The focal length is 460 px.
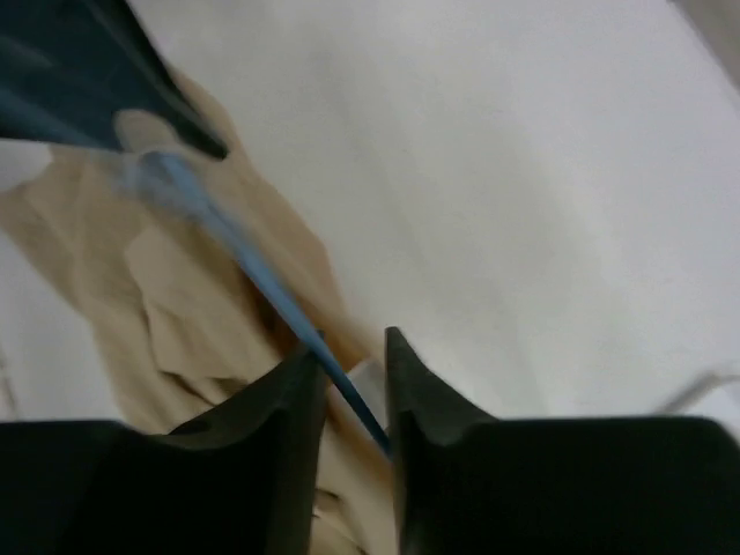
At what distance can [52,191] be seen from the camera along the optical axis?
1.175ft

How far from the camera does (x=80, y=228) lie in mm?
359

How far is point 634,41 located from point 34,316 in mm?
605

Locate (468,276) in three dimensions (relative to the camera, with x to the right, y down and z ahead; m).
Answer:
(0.083, -0.003, 0.392)

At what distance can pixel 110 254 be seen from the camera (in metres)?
0.35

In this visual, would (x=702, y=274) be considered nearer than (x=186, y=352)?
No

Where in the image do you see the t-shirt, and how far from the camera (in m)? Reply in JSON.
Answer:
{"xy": [172, 312], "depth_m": 0.334}

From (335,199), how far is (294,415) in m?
0.33

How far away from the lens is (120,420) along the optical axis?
0.35 m

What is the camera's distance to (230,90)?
0.41 metres

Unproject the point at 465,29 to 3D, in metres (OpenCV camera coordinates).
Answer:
(0.091, -0.246, 0.444)

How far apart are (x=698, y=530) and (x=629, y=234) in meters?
0.44

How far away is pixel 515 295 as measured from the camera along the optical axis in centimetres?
39.3

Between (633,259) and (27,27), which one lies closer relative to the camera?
(27,27)

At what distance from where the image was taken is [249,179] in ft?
1.28

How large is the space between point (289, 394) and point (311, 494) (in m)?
0.04

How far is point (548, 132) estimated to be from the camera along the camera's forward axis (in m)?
0.43

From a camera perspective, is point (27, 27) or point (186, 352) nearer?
point (27, 27)

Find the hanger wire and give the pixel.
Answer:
(271, 295)
